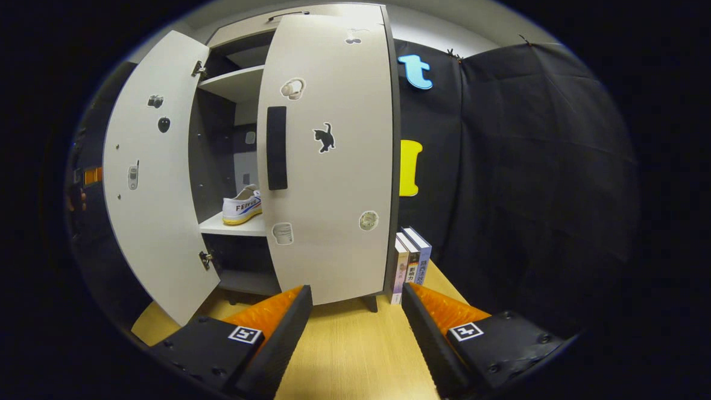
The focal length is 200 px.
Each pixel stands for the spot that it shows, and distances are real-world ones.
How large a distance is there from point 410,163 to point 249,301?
3.064 feet

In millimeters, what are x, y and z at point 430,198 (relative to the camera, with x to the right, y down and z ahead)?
(395, -8, 952)

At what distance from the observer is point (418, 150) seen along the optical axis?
860 mm

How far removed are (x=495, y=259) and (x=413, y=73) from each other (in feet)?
3.724

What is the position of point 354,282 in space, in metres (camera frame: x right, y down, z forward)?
(-0.001, 0.227, 0.427)

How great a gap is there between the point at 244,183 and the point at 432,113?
0.931 metres

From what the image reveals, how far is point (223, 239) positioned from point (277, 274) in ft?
0.922

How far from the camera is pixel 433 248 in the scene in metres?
1.054

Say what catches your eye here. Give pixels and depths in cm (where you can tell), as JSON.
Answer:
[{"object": "wooden floor", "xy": [352, 353]}, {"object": "black handle", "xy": [276, 147], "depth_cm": 26.8}]

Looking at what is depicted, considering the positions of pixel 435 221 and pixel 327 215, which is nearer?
pixel 327 215

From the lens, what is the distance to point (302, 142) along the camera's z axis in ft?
1.031

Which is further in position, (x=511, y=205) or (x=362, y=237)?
(x=511, y=205)

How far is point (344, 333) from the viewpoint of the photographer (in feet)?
1.360

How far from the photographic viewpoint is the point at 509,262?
628mm

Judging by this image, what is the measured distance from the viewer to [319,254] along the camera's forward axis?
0.384 m

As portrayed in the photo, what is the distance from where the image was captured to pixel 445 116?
0.847 m

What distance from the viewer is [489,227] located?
774 mm

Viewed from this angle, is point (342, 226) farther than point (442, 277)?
No
